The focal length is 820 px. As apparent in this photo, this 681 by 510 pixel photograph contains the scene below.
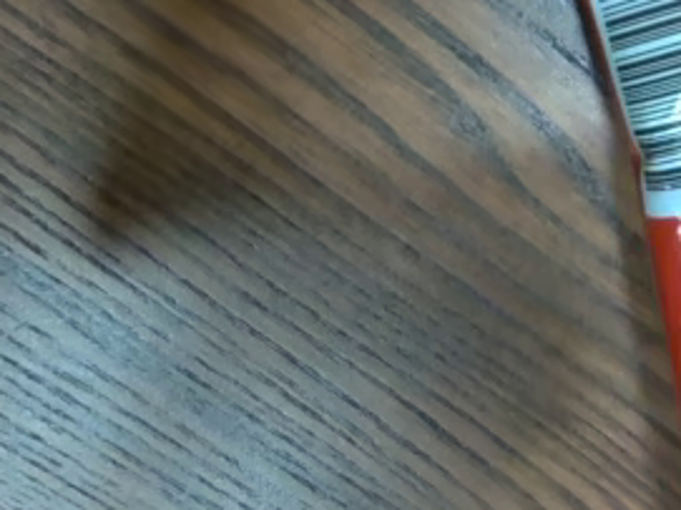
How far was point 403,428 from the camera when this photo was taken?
0.448 feet

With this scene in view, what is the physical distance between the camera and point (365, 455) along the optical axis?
139 millimetres

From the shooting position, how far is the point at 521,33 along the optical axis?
0.113 meters

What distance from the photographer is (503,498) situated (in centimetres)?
14.1

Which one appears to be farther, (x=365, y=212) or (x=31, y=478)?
(x=31, y=478)

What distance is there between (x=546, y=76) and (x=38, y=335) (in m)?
0.089

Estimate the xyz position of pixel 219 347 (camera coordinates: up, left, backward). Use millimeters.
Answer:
(-15, 20, -132)

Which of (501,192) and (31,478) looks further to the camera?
(31,478)

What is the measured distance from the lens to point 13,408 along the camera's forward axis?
13.8cm

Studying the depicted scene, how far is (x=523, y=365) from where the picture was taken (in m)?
0.132

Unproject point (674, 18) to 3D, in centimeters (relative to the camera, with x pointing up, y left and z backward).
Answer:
(3.0, -4.3, -10.8)

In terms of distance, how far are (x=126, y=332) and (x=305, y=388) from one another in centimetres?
3.1

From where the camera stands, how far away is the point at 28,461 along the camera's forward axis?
14.2 cm

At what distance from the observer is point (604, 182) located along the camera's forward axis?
0.120 m

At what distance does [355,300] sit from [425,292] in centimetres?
1.1

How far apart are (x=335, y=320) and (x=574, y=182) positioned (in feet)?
0.136

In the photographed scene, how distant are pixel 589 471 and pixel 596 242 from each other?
4.1cm

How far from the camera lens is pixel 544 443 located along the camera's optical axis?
137 millimetres

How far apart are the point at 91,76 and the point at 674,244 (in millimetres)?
87

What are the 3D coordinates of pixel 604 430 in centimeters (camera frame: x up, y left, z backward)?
(-2.9, -4.3, -13.6)
